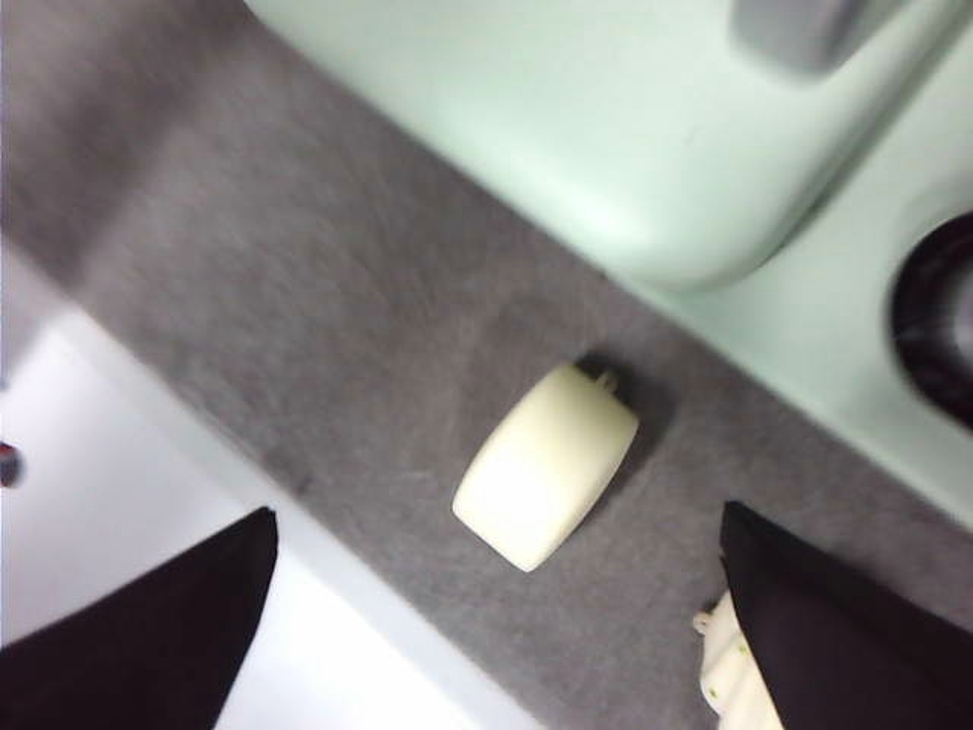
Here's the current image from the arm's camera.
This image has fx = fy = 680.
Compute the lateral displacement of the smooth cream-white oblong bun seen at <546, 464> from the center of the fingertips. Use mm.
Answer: 13 millimeters to the right
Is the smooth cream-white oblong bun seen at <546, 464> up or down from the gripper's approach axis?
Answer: down
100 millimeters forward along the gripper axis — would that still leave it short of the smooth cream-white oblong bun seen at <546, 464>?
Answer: no
